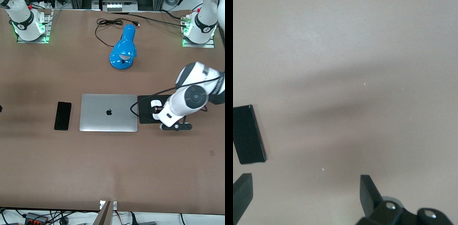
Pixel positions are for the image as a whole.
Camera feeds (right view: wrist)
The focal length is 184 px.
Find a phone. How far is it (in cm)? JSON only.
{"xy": [244, 134], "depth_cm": 47.3}
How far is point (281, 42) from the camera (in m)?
0.406
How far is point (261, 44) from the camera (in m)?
0.409
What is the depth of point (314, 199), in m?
0.532
